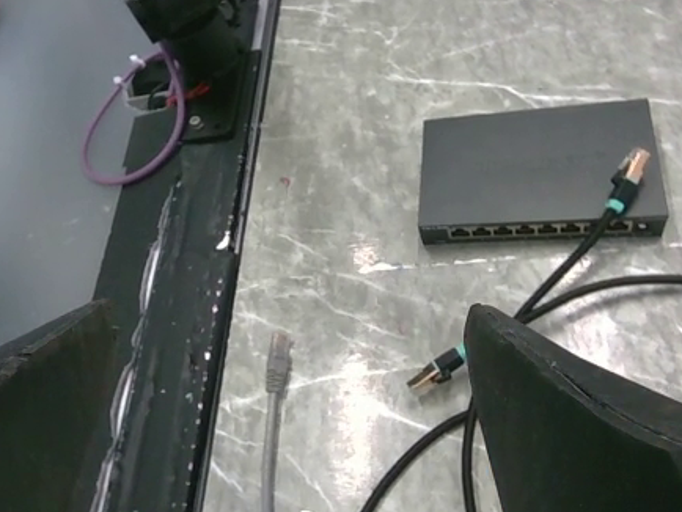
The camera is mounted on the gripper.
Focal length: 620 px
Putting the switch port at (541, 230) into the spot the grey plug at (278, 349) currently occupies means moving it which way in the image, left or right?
Left.
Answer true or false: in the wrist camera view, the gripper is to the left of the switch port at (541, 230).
True.
